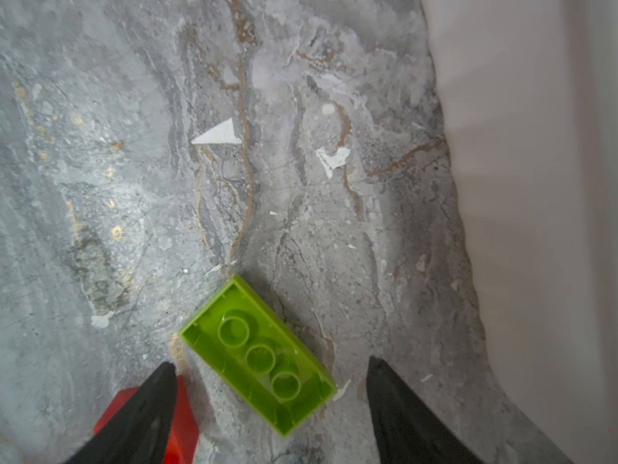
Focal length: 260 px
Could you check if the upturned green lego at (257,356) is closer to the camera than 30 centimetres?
Yes.
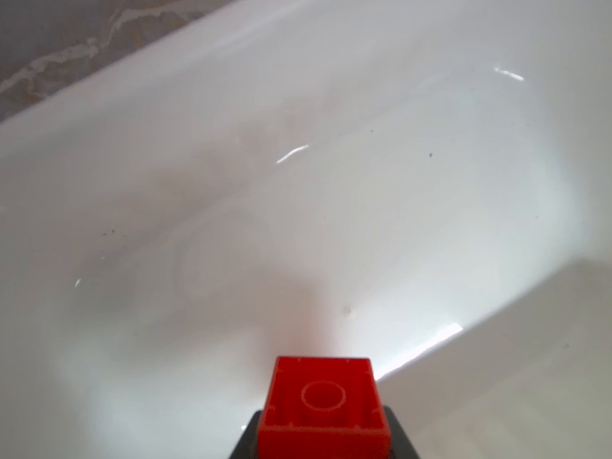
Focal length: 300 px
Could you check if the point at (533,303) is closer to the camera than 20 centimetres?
Yes.
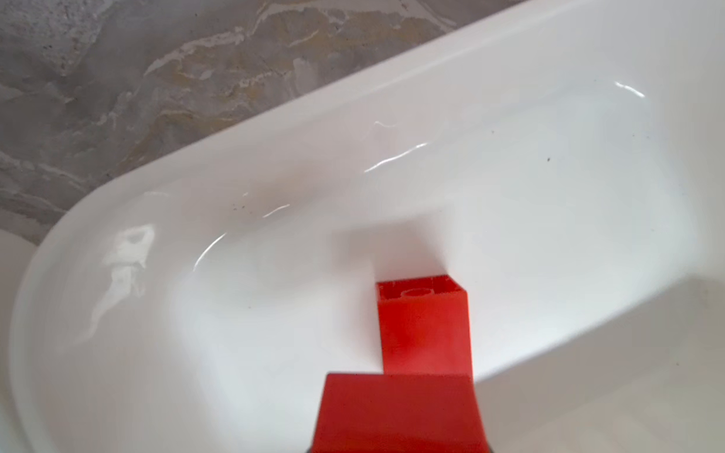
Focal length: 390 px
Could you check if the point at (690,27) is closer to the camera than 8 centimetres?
No.
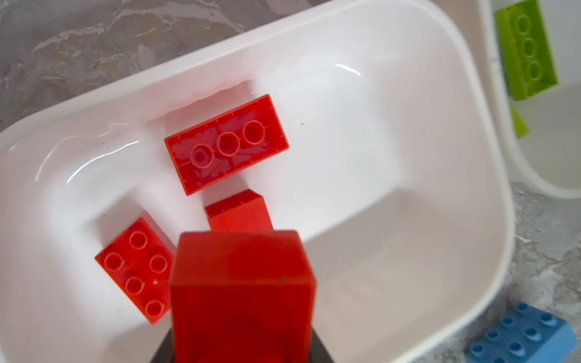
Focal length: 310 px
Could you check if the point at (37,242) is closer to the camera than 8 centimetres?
No.
